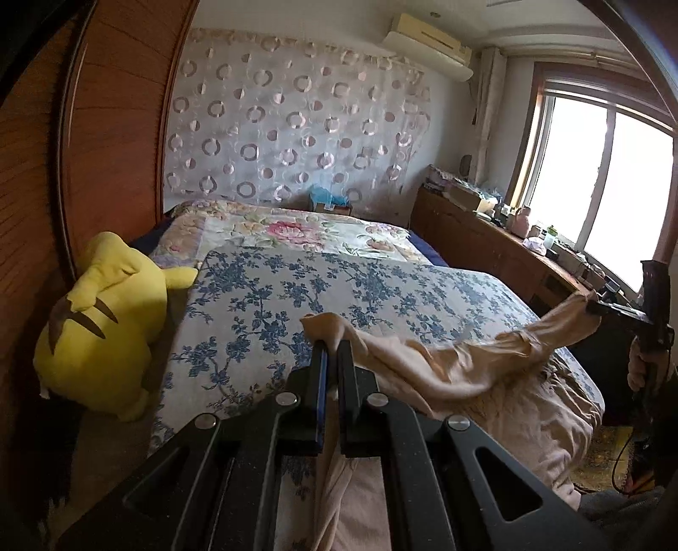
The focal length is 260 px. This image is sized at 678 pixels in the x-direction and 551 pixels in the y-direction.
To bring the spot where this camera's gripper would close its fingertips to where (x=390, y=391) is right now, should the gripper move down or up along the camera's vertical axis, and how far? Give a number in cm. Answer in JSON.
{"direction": "down", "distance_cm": 2.3}

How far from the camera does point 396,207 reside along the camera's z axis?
2.273 meters

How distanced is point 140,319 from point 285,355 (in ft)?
1.161

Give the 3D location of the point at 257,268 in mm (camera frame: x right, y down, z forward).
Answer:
(-110, -24, 375)

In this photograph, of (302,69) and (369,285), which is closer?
(369,285)

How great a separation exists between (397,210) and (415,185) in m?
0.300

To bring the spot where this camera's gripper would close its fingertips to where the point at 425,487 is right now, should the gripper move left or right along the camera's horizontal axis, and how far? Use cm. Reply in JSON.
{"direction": "right", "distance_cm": 2.0}

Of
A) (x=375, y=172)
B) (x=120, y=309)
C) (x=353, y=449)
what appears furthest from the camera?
(x=375, y=172)

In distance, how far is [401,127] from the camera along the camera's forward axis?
1.866 meters

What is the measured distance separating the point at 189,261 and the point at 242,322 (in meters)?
0.589

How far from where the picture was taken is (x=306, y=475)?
152 mm

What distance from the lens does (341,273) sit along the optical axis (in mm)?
409

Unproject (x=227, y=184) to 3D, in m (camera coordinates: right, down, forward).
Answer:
(-0.819, -0.791, 1.837)

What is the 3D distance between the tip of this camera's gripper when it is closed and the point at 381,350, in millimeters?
31

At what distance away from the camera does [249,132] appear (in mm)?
1664

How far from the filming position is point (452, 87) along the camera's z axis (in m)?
1.707

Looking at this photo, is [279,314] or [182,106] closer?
[279,314]

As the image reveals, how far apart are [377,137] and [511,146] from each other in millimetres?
1151

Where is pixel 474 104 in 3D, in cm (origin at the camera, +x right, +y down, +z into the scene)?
(135.8, -172.9, 178.3)

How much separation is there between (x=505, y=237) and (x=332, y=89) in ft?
5.387

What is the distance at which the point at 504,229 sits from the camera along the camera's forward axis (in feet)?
5.111

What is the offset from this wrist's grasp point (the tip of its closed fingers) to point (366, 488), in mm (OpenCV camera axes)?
(25, 109, 12)

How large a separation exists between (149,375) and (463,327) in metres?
0.554

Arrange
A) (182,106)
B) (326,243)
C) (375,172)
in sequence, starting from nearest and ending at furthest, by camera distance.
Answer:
(326,243) → (182,106) → (375,172)

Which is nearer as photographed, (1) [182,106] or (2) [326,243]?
(2) [326,243]

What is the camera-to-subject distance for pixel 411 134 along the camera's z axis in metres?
1.912

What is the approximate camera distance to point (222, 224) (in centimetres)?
111.7
